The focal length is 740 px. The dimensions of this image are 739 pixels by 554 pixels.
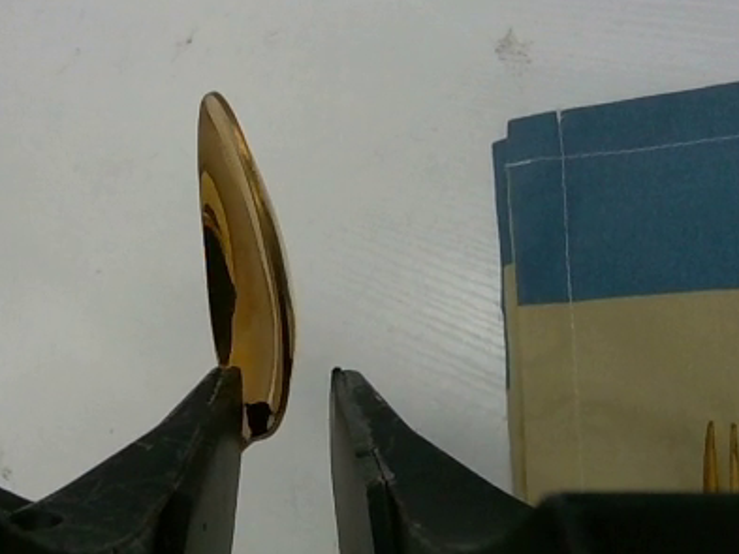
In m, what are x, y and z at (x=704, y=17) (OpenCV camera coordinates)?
(0.128, -0.100, 0.301)

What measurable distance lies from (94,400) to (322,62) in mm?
216

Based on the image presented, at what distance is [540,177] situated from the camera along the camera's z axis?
0.31m

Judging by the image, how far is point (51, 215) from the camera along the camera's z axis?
0.44 meters

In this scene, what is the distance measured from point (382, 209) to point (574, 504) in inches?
12.13

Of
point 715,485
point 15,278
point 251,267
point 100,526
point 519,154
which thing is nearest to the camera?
point 100,526

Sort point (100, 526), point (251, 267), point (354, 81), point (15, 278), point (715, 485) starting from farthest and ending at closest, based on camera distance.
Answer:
1. point (15, 278)
2. point (354, 81)
3. point (715, 485)
4. point (251, 267)
5. point (100, 526)

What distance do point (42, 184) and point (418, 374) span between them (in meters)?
0.28

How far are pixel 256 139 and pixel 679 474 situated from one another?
0.24 metres

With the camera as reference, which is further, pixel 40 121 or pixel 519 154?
pixel 40 121

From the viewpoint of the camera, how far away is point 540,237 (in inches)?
12.00

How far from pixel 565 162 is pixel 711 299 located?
76 mm

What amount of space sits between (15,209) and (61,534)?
1.447 ft

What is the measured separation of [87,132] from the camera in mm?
441

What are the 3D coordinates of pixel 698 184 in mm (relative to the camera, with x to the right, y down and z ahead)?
(120, -34, 286)

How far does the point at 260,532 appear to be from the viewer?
32.9 cm

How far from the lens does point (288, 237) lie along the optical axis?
0.36 metres

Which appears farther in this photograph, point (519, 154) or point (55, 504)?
point (519, 154)

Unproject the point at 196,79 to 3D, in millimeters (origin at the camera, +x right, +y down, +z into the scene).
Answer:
(-98, -112, 411)

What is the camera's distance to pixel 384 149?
1.140 ft

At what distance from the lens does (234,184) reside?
0.12 meters

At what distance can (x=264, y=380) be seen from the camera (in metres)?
0.13

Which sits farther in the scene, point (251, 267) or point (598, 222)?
point (598, 222)
